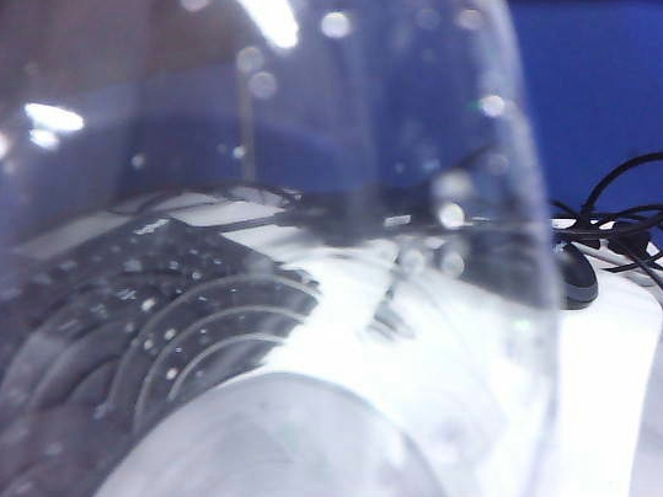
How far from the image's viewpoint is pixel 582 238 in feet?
1.23

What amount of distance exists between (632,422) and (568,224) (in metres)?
0.25

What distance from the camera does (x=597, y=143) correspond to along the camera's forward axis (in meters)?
0.54

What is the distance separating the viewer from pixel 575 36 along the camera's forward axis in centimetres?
51.5

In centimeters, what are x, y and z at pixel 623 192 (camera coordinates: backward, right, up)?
(-54.6, 28.3, 5.4)

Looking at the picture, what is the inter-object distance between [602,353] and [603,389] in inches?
1.32

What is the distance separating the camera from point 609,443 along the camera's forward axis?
0.26 metres

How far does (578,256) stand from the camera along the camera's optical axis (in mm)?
362

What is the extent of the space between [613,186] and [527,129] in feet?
0.33

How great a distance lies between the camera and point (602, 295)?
1.238ft

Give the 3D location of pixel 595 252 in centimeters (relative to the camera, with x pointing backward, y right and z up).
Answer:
(-43.8, 20.7, -0.3)

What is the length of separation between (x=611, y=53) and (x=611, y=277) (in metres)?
0.23

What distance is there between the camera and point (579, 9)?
50.5 centimetres

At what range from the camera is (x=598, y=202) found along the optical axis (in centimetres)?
55.7

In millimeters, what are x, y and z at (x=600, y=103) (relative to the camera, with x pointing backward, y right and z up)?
(-527, 251, 135)

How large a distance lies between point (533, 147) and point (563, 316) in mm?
259

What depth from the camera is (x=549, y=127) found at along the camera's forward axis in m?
0.55

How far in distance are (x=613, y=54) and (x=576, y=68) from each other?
31 mm
